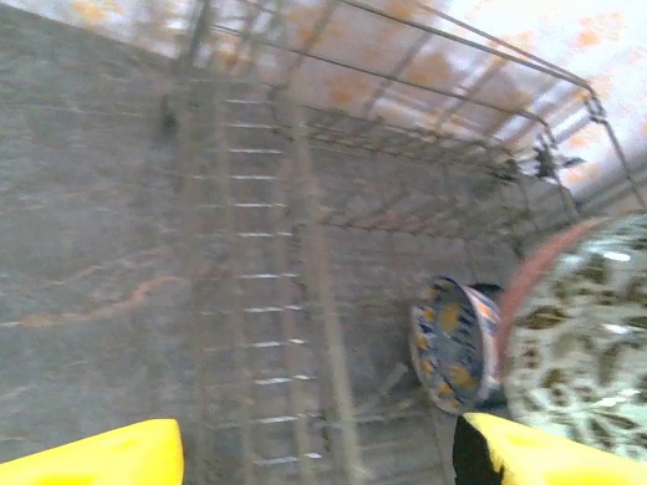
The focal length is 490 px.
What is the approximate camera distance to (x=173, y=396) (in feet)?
1.24

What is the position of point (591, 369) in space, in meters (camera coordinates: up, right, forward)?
(-0.063, 0.131, 0.239)

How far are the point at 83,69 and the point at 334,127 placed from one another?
281 millimetres

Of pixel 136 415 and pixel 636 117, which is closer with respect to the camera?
pixel 136 415

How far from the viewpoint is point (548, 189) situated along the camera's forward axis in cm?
78.2

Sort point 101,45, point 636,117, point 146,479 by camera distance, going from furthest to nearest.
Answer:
point 636,117
point 101,45
point 146,479

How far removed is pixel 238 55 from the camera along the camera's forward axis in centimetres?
53.8

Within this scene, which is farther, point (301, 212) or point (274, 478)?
point (301, 212)

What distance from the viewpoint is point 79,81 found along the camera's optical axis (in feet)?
1.53

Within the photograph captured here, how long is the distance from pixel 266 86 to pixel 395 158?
0.606 feet

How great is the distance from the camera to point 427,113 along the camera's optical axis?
0.65 metres

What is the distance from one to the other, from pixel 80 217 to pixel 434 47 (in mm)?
410

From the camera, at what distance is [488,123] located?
2.198 ft

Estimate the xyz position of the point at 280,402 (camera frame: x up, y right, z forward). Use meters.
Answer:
(-0.138, -0.037, 0.418)

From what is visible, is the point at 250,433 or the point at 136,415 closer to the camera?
the point at 136,415

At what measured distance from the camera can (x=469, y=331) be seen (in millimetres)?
448

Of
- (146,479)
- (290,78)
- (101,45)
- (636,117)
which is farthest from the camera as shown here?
(636,117)

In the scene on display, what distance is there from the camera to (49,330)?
35.7 cm

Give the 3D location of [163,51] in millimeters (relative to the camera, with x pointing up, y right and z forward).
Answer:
(206, -173, 529)

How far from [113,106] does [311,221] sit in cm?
22.6

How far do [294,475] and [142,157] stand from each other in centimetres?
31.7

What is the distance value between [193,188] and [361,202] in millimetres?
197

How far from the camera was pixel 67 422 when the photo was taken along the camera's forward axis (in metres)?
0.34
